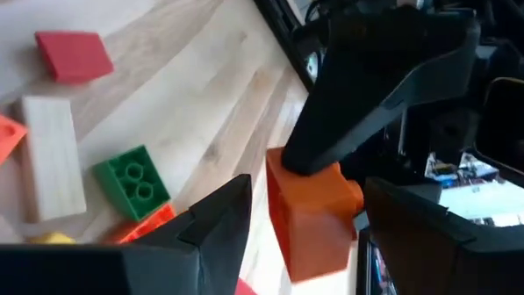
<question>Someone behind the camera is looking at the red block near (73, 49). Which way should they turn their head to see the orange brick near (314, 201), right or left?</question>
<answer>right</answer>
<question>If the red block near (73, 49) were pushed directly away from the orange brick near (314, 201), would it move to the left or right in the image?</question>
<answer>left</answer>
<question>Is it false that the orange brick near (314, 201) is closer to the camera than the red block near (73, 49)?</question>
<answer>no</answer>
